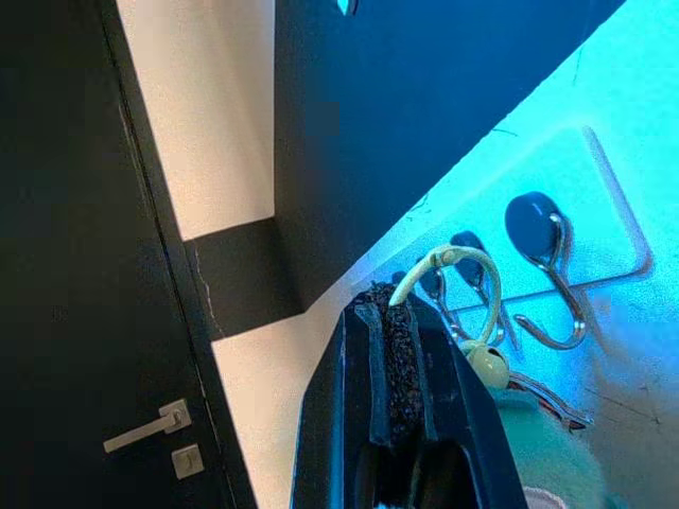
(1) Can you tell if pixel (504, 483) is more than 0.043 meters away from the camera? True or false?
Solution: True.
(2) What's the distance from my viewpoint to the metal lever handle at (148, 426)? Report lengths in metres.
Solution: 0.824 meters.
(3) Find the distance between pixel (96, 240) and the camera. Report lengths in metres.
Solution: 0.858 meters.
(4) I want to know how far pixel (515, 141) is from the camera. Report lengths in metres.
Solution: 0.123 meters.
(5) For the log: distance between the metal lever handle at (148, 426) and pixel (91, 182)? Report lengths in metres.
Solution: 0.497 meters.
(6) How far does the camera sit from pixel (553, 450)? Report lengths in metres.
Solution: 0.100 meters.
